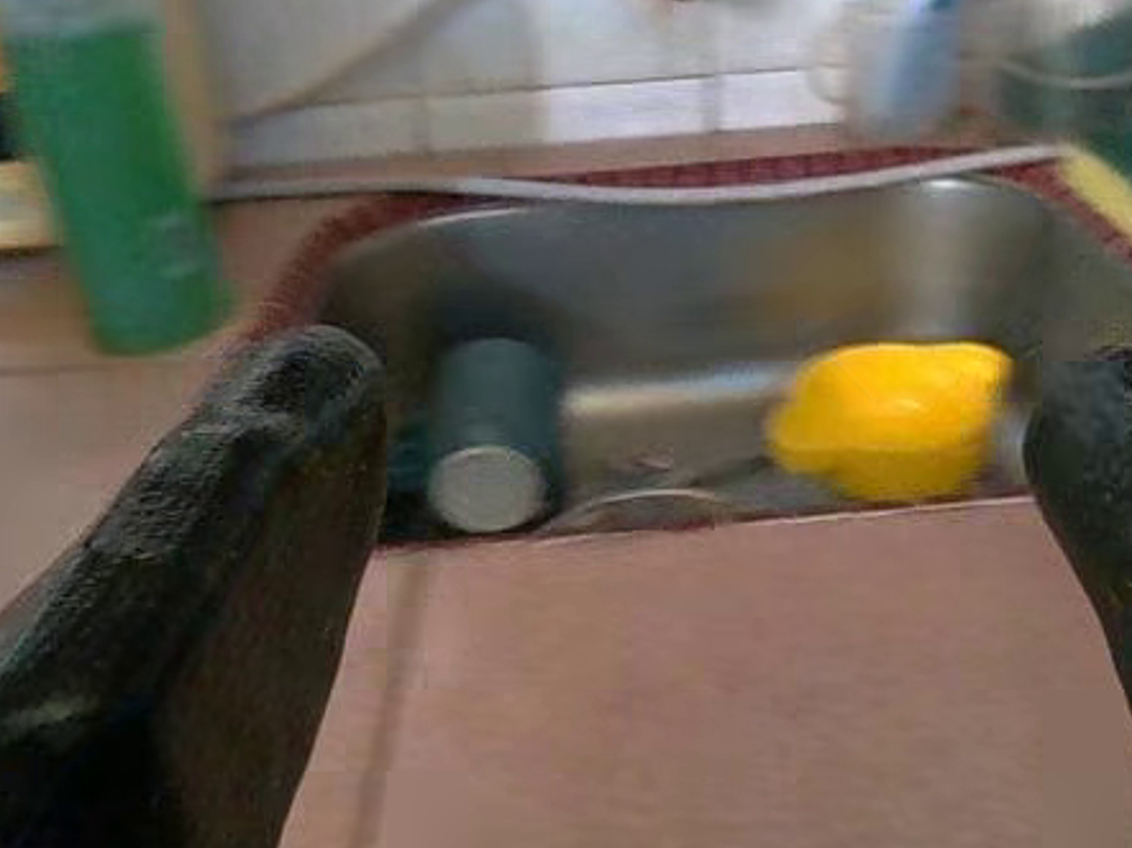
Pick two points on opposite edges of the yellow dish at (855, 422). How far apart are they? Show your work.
True span ~ 11.5 cm
Edges: (769, 422), (992, 422)
Span in the image = 992 - 769 = 223 px
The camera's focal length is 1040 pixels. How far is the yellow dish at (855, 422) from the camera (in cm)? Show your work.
Depth = focal length * true span / span in the image = 1040 * 11.5 / 223 = 53.6 cm
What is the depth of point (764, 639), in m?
0.27
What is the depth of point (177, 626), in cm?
6.2
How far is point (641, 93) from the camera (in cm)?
66.4
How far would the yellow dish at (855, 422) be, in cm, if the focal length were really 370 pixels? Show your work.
Depth = focal length * true span / span in the image = 370 * 11.5 / 223 = 19.1 cm
